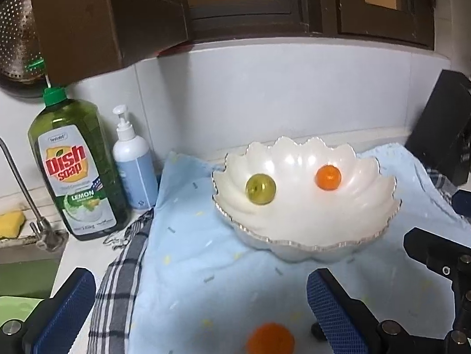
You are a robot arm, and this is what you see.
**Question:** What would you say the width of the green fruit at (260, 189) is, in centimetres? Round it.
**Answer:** 5 centimetres.

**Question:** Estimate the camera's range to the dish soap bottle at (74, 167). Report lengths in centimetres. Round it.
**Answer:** 36 centimetres.

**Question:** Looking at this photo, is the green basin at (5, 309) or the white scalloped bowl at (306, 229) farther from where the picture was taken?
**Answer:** The green basin.

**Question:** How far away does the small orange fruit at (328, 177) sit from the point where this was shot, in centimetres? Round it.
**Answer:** 42 centimetres.

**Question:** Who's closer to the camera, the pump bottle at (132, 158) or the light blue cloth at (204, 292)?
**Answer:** The light blue cloth.

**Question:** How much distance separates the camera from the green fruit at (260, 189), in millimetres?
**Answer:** 414 millimetres.

